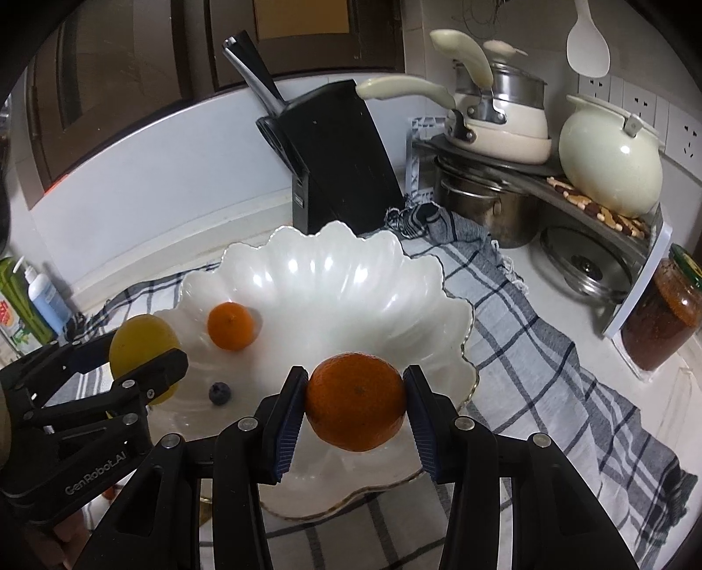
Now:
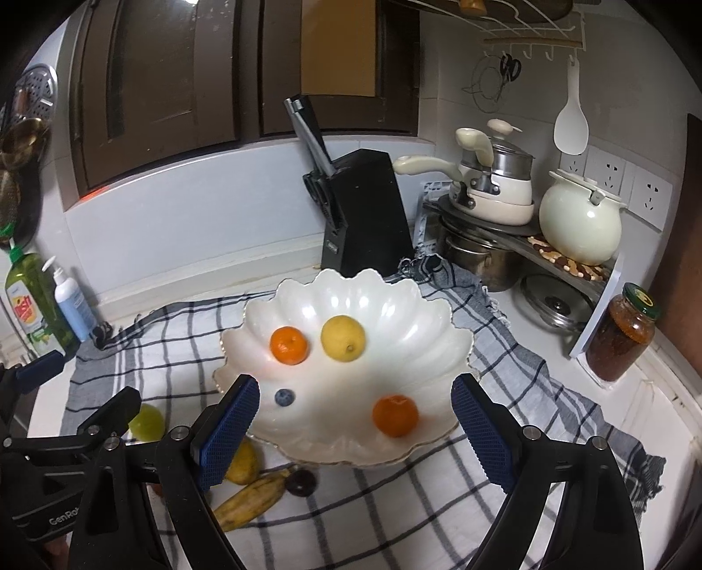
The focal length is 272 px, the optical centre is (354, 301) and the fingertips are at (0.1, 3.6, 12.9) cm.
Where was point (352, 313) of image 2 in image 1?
[317, 279]
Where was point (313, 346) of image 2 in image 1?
[264, 324]
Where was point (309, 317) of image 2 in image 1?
[262, 287]
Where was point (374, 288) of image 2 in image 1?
[343, 246]
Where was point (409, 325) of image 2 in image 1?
[387, 293]
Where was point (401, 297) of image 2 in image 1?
[376, 255]
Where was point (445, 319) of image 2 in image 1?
[434, 285]
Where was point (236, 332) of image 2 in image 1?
[172, 312]
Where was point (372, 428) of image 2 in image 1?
[323, 439]
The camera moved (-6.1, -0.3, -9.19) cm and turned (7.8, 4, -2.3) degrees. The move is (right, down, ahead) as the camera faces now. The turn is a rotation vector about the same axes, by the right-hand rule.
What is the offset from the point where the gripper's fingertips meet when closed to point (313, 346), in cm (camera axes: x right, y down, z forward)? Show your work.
Same point in image 1: (264, 324)
Lens distortion: small
Without the rotation = (264, 324) rotated by (-7.8, -4, 2.3) degrees = (239, 359)
Disparity in x = 239 - 313 = -74 px
Pixels from centre = 239 - 354 = -115 px
Depth = (focal length * move right - pixels from centre * move ahead) / disparity = (272 * (-6.1) - (-115) * (-9.19)) / (-74) = (-1659.2 - 1056.85) / (-74) = -2716.05 / (-74) = 36.7 cm
Right of the camera = (x - centre x) * depth / focal length = (313 - 354) * 36.7 / 272 = -5.5 cm
Down from the camera = (y - centre y) * depth / focal length = (346 - 301) * 36.7 / 272 = 6.1 cm
From the fingertips = (right, down, depth) - fingertips = (-5.5, 6.1, 36.7) - (0.1, 3.6, 12.9) = (-5.6, 2.5, 23.8) cm
Between the fingers? no
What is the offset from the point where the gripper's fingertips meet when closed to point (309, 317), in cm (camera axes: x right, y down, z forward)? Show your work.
Same point in image 1: (262, 287)
Lens distortion: small
Without the rotation = (262, 287) rotated by (-7.8, -4, 2.3) degrees = (240, 320)
Disparity in x = 240 - 309 = -69 px
Pixels from centre = 240 - 354 = -114 px
Depth = (focal length * move right - pixels from centre * move ahead) / disparity = (272 * (-6.1) - (-114) * (-9.19)) / (-69) = (-1659.2 - 1047.66) / (-69) = -2706.86 / (-69) = 39.2 cm
Right of the camera ~ -6.7 cm
Down from the camera ~ 2.3 cm
From the fingertips = (right, down, depth) - fingertips = (-6.7, 2.3, 39.2) - (0.1, 3.6, 12.9) = (-6.8, -1.3, 26.3) cm
Between the fingers? no
